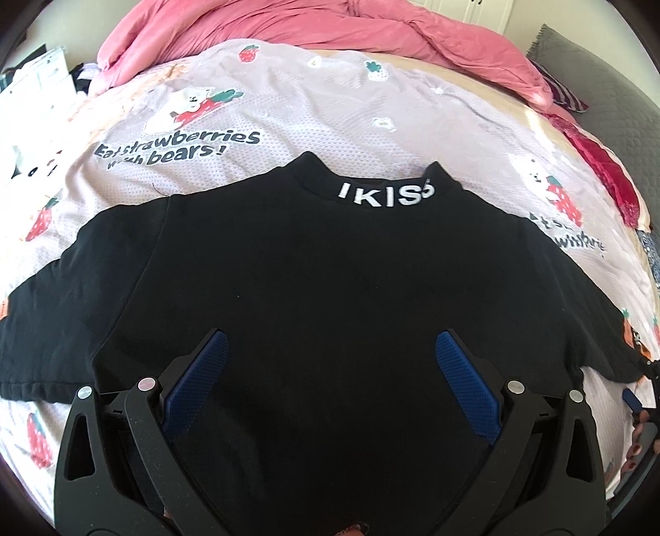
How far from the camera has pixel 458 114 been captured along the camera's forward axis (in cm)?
35.6

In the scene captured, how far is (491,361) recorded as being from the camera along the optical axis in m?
0.148

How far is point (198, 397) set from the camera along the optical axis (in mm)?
77

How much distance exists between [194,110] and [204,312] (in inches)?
11.65

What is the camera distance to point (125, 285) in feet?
0.457

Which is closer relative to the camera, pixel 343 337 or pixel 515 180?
pixel 343 337

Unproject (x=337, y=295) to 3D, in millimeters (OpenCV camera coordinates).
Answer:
(5, 21, 165)

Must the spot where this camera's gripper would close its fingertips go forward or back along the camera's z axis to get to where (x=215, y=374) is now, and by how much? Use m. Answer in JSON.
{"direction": "back", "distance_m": 0.036}

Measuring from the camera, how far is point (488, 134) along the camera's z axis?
1.124 ft

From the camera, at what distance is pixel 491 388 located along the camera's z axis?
0.063 m

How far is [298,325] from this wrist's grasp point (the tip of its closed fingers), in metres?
0.029

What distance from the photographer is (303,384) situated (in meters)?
0.134

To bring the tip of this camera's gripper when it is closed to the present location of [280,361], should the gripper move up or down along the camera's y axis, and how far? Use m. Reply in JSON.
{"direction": "down", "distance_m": 0.023}

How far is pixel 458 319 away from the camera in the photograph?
6.43 inches

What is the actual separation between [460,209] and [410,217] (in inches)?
2.24

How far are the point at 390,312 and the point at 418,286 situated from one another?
0.031 metres

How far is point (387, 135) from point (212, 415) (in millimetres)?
323

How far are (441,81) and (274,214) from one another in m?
0.505

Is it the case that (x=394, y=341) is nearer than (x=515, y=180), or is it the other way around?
(x=394, y=341)

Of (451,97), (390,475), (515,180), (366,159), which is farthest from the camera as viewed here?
(451,97)

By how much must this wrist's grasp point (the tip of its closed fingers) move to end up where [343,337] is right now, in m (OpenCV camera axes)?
(0.009, 0.011, 0.021)

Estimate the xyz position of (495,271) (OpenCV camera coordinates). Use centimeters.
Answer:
(14.3, 0.8, 18.7)

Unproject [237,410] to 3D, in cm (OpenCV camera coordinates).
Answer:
(-5.2, 8.4, 11.9)

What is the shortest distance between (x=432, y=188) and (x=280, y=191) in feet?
0.463

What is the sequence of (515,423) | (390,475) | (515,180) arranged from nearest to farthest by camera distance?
(515,423) < (390,475) < (515,180)

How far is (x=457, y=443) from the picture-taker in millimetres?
117

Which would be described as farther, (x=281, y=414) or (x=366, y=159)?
(x=366, y=159)
